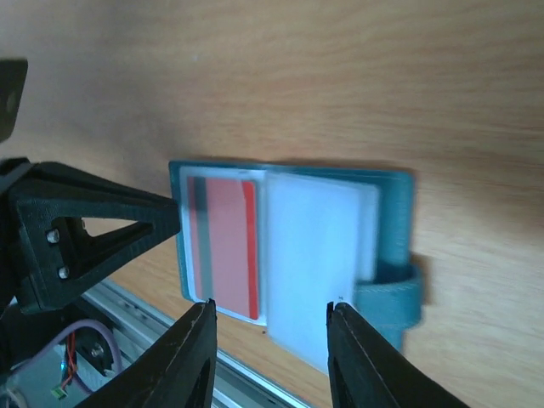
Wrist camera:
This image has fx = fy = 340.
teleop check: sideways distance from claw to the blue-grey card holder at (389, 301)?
5.0 centimeters to the right, roughly.
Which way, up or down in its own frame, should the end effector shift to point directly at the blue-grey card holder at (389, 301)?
The gripper should go down.
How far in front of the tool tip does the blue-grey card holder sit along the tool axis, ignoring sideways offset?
3.7 centimeters forward.
